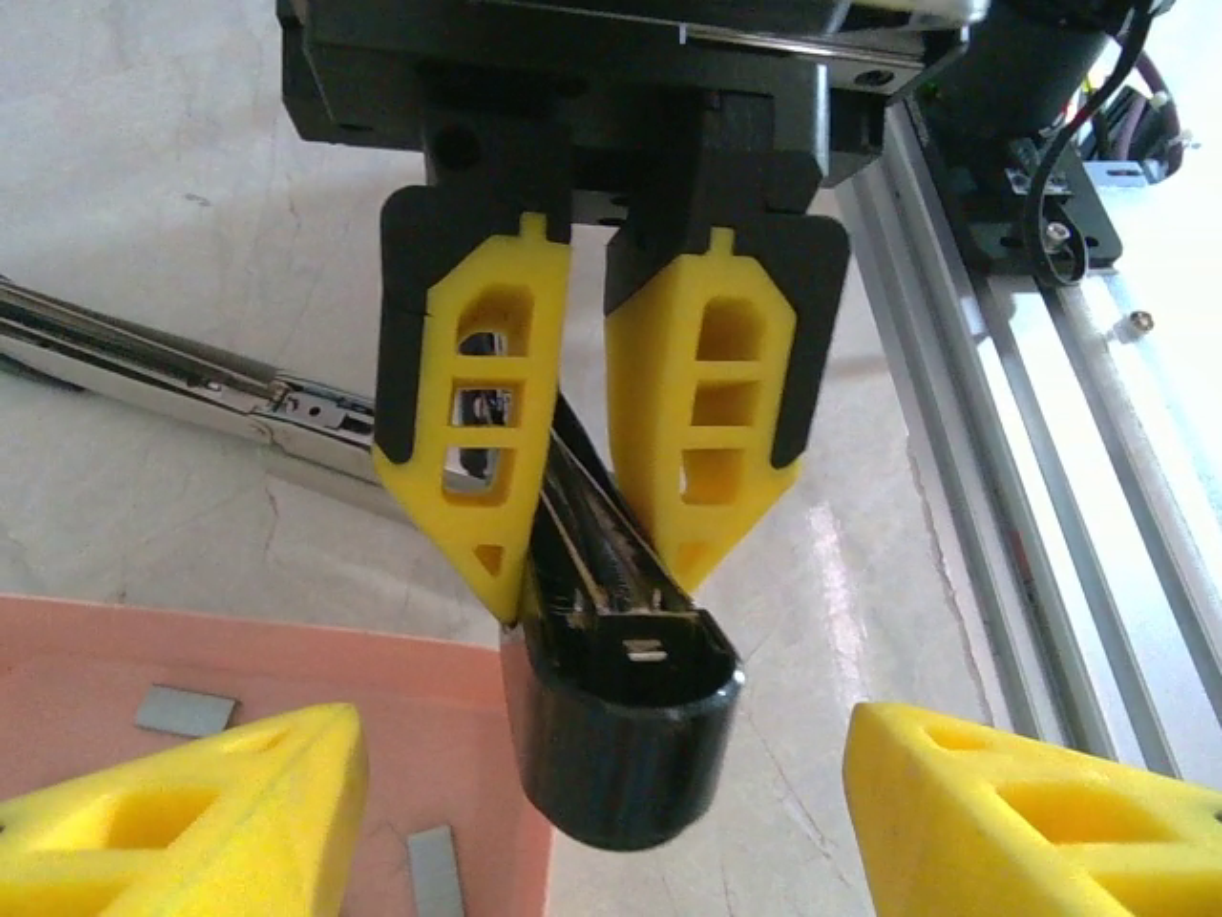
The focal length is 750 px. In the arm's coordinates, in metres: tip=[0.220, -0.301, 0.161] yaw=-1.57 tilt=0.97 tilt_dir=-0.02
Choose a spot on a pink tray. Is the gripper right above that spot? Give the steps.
Pink tray: at (79, 663)
Going straight down, the gripper lands at: (606, 744)
Gap right in the picture ≈ -0.157 m
Gap up in the picture ≈ 0.044 m
Picture right, in the arm's axes = (cos(yaw), sin(yaw)) = (cos(-1.57), sin(-1.57)) = (0.001, -1.000)
Picture up, in the arm's axes = (-sin(yaw), cos(yaw)) = (1.000, 0.001)
Move = gap right × picture right + gap up × picture up = -0.157 × (0.001, -1.000) + 0.044 × (1.000, 0.001) = (0.044, 0.157) m
New position = tip + move = (0.220, -0.301) + (0.044, 0.157) = (0.264, -0.144) m
Distance to move = √(0.044² + 0.157²) = 0.163 m
Lined up (within 0.02 m)? 0.163 ≥ 0.02, so no
